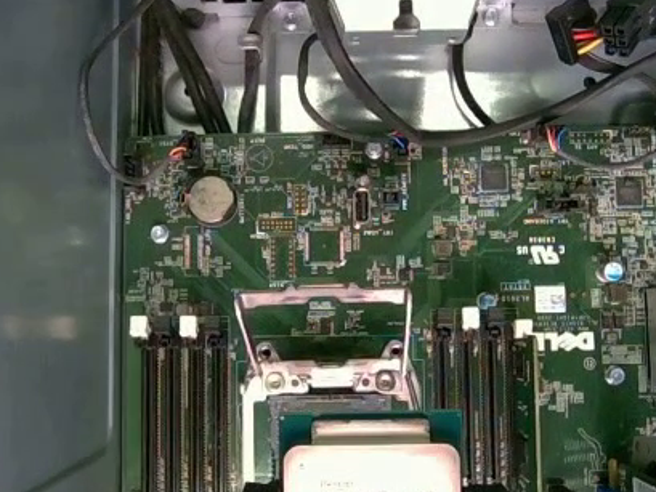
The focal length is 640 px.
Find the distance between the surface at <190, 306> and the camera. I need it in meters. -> Around 0.275 meters
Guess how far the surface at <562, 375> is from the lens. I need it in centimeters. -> Around 26.7 centimeters
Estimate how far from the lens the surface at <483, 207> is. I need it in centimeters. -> Around 27.5 centimeters
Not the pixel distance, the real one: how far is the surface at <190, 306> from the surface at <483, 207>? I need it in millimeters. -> Around 134 millimeters
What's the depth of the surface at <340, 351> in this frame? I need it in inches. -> Around 10.7 inches
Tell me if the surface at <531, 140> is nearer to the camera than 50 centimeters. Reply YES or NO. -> YES
